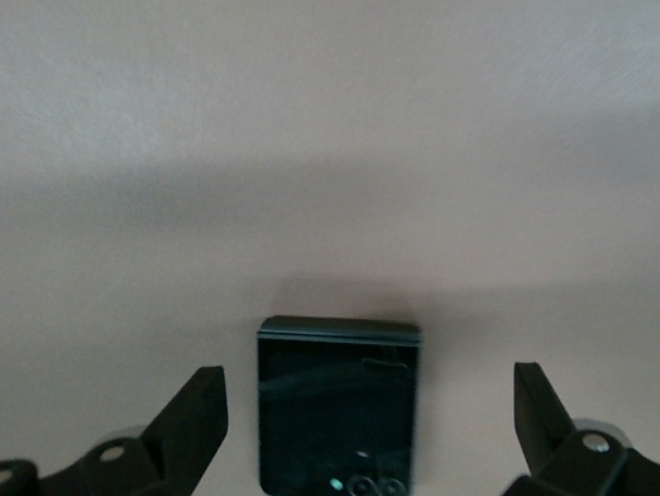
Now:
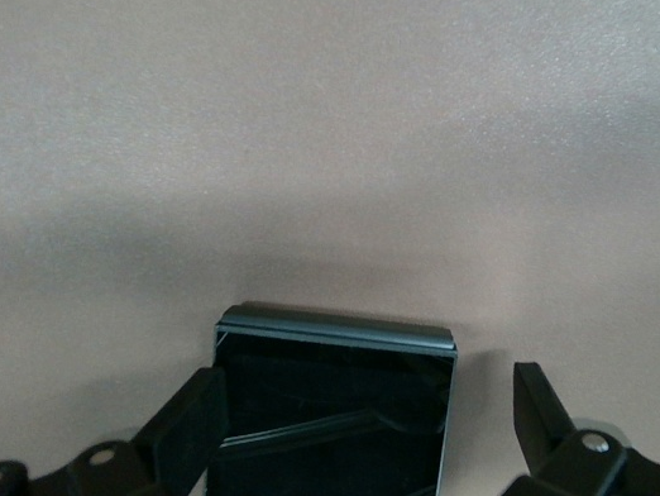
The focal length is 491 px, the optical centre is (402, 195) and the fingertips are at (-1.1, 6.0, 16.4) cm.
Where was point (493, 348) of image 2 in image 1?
[486, 335]
